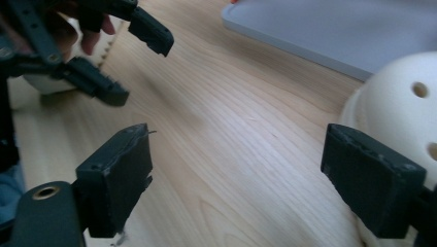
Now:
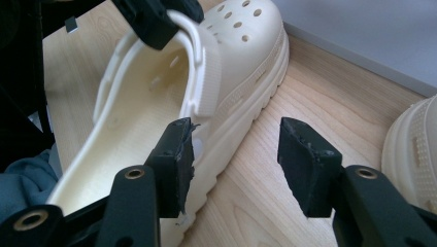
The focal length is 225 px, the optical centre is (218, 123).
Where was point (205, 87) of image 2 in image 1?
moved
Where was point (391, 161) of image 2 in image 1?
hidden
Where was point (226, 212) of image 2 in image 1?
[193, 208]
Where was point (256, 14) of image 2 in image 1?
moved
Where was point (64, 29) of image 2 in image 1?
hidden
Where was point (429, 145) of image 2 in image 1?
[366, 121]
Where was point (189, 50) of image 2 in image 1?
moved
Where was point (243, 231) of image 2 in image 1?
[210, 224]
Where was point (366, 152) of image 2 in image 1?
[323, 139]
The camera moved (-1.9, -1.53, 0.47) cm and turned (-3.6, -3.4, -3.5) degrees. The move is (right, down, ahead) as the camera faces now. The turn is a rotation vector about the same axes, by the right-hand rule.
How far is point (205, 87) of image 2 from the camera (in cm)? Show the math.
Match in image 1: it moved, so can't triangulate
Estimated depth ≈ 13.3 cm
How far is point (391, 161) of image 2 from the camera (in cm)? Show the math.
Match in image 1: hidden, so can't triangulate
Estimated depth ≈ 14.9 cm
